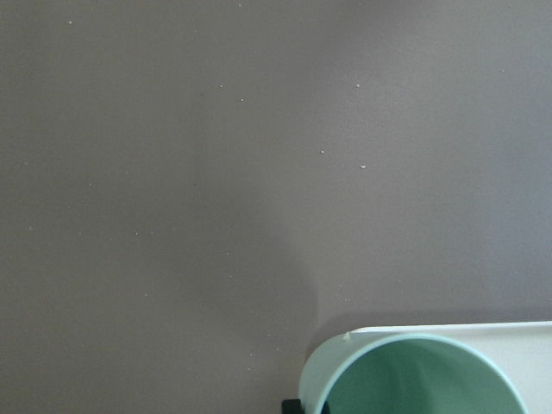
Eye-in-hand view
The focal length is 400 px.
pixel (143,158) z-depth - 26.5 centimetres
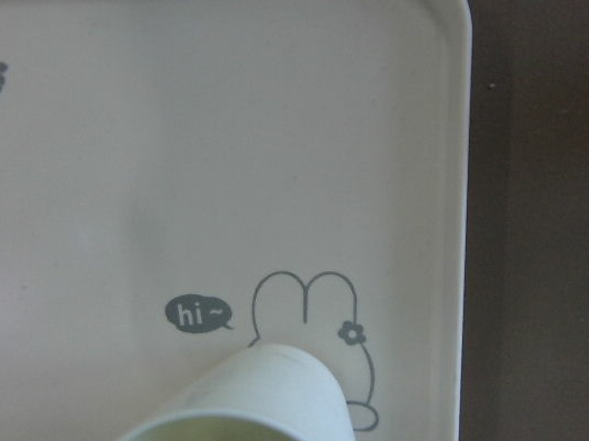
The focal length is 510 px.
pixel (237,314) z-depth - 21.1 centimetres
